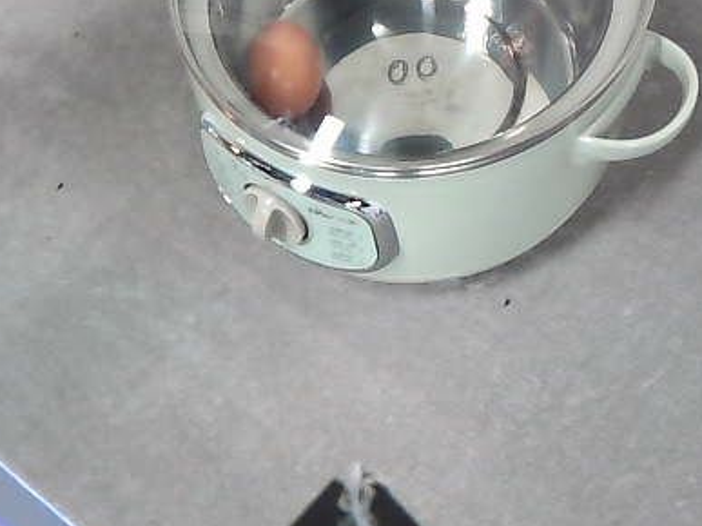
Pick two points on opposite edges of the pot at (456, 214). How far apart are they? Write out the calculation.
Real size ≈ 24.1 cm
Opposite edges: (195, 96), (699, 96)
Apparent size = 699 − 195 = 504 px
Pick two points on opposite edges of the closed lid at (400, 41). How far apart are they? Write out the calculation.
Real size ≈ 22.1 cm
Opposite edges: (182, 41), (639, 41)
Apparent size = 639 − 182 = 457 px
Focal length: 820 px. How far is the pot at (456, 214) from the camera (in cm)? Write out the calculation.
Distance from the camera = focal length × real size ÷ apparent size = 820 × 24.1 ÷ 504 = 39.2 cm
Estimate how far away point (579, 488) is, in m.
0.445
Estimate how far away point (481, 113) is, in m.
0.506
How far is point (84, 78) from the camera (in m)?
0.566
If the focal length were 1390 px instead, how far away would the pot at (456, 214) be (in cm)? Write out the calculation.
Distance from the camera = focal length × real size ÷ apparent size = 1390 × 24.1 ÷ 504 = 66.5 cm
